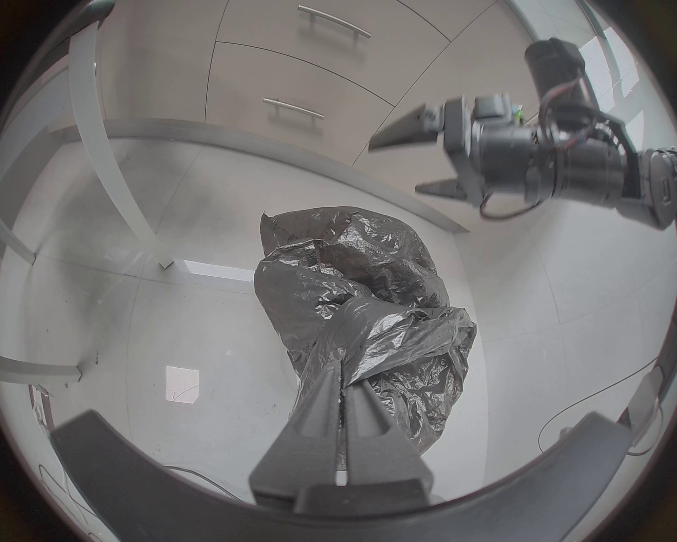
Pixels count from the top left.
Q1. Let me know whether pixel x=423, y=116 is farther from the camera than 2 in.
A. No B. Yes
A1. B. Yes

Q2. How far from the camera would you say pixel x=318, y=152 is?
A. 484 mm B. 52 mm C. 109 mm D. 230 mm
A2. A. 484 mm

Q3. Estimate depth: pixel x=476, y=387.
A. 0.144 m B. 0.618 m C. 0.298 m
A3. B. 0.618 m

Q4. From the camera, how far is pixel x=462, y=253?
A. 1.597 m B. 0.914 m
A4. B. 0.914 m

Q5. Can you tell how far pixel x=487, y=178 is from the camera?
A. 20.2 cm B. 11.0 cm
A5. B. 11.0 cm

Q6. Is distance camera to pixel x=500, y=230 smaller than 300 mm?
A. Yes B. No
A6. B. No

